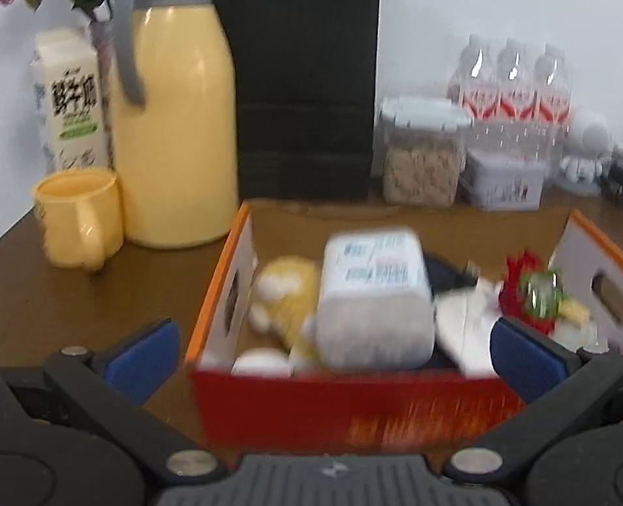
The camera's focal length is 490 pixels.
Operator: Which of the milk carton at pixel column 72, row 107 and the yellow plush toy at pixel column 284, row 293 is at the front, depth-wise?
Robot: yellow plush toy
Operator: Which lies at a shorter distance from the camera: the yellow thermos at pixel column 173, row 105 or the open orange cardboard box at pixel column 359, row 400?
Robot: open orange cardboard box
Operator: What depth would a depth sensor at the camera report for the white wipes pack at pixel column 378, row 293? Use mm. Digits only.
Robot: 268
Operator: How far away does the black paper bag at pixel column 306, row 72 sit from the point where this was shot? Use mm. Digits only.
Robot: 569
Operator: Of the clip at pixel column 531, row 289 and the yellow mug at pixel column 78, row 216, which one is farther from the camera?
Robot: yellow mug
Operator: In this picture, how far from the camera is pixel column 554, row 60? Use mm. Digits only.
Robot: 635
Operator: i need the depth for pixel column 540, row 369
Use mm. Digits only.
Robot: 107
